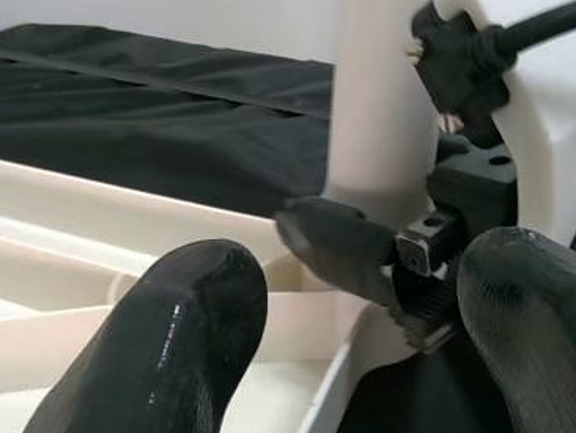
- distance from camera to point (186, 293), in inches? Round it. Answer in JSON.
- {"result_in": 3}
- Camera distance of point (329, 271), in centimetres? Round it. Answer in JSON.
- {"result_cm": 20}
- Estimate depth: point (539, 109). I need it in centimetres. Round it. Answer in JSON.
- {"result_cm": 14}
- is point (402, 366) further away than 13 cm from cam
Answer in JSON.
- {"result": true}
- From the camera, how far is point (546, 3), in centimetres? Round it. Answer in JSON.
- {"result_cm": 14}
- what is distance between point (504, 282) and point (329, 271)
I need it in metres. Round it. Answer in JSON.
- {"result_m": 0.12}
